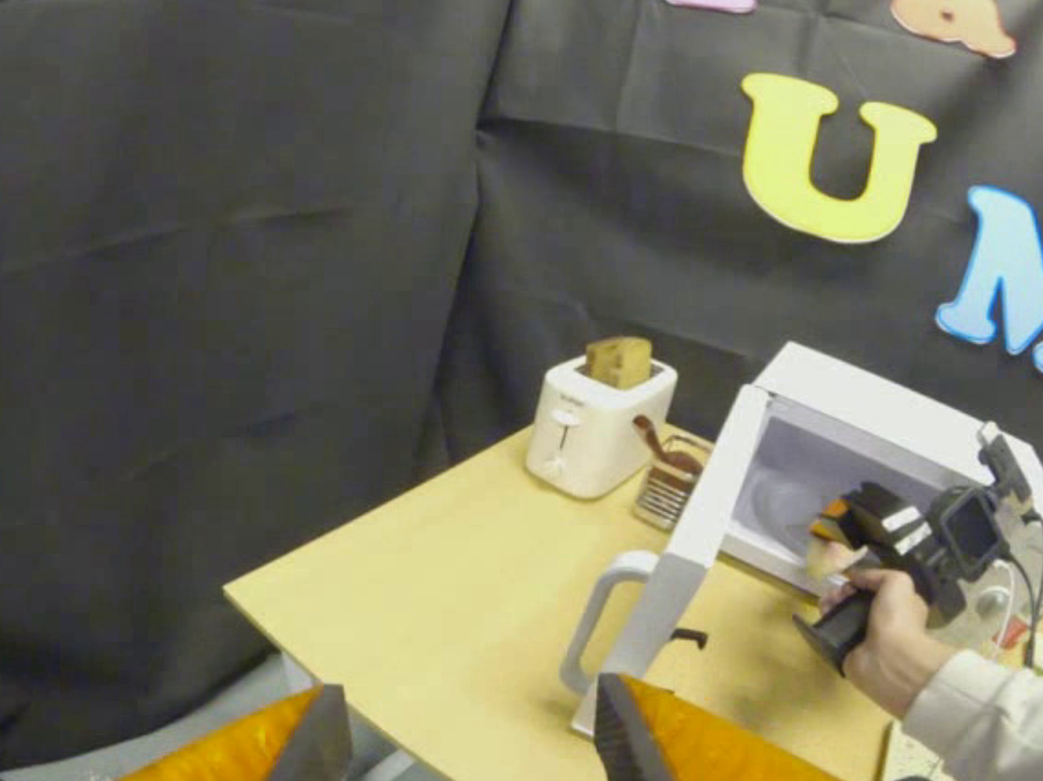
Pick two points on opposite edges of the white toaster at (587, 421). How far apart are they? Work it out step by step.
Real span ≈ 15.2 cm
Opposite edges: (536, 408), (641, 435)
Span in pixels = √((641 − 536)² + (435 − 408)²) = 108 px
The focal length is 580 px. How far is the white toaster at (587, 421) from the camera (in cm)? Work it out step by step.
Depth = focal length × real span / span in pixels = 580 × 15.2 / 108 = 81.6 cm
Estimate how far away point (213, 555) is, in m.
0.967
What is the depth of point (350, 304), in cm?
101.0
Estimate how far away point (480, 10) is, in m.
0.914
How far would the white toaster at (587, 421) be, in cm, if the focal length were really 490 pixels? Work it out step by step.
Depth = focal length × real span / span in pixels = 490 × 15.2 / 108 = 69.0 cm
